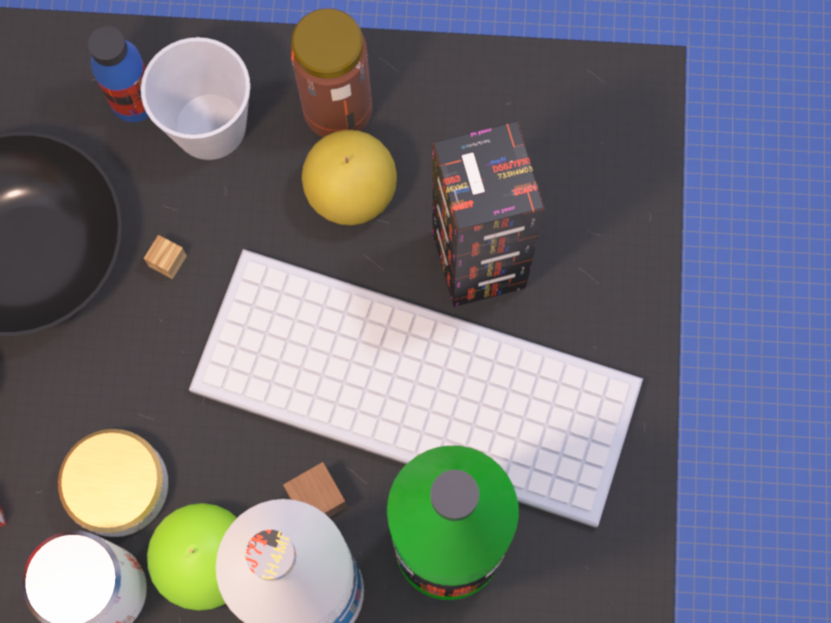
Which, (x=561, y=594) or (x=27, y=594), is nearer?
(x=27, y=594)

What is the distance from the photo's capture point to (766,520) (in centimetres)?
214.0

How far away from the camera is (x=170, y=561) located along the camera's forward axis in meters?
1.126

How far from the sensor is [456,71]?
1.310m

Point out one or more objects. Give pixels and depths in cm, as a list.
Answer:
- jar [331,72]: 115.6 cm
- cup [198,96]: 130.1 cm

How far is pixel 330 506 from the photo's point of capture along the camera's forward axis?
1.173m

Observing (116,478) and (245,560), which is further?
(116,478)

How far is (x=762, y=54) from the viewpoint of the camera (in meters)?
2.332

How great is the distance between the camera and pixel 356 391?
3.994 ft

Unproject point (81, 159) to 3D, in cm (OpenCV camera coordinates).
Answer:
(-28.5, -13.0, 124.6)

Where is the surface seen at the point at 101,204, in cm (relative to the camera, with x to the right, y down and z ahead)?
(-26.9, -9.2, 125.2)

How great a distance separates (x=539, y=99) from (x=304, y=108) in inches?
8.35

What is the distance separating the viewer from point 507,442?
120.5cm

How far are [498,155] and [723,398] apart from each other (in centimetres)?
122.0

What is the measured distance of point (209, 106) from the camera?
1.299m

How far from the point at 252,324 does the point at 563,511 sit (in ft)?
0.998

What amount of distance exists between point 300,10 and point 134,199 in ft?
3.765

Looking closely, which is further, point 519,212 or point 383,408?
point 383,408
